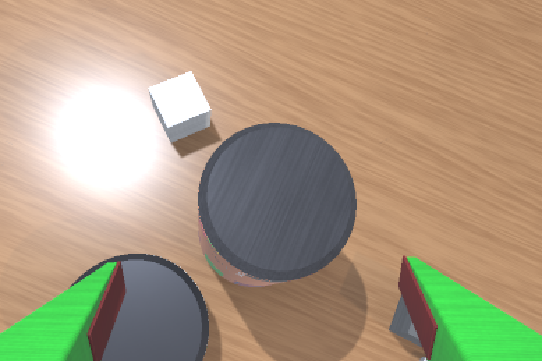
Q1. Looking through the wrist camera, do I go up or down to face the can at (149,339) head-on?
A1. down

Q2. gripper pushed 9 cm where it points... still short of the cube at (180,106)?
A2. Yes.

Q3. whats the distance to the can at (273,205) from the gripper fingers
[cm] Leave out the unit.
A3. 7.5

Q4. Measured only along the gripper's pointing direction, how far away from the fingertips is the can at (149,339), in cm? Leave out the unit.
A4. 8.0

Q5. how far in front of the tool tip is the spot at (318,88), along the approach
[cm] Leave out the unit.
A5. 23.3

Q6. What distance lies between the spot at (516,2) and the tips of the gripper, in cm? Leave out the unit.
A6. 38.8

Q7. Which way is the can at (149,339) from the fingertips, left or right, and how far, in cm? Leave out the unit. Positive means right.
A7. -6.2

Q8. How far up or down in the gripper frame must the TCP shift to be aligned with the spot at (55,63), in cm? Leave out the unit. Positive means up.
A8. 0.4

